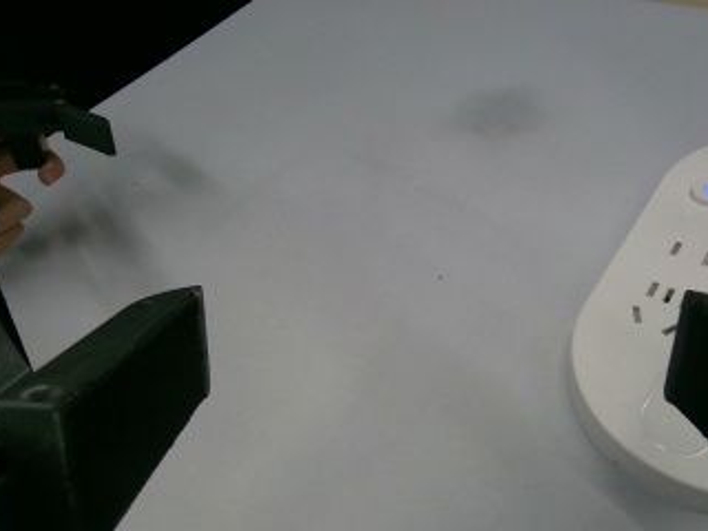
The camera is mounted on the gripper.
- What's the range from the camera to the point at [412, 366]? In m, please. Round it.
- 0.24 m
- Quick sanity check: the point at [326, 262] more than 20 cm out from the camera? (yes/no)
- Yes
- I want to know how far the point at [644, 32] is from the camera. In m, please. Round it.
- 0.33 m
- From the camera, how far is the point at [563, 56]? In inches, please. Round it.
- 13 in
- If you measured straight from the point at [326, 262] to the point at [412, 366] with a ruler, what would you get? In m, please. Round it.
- 0.09 m
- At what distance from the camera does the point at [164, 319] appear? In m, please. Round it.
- 0.08 m
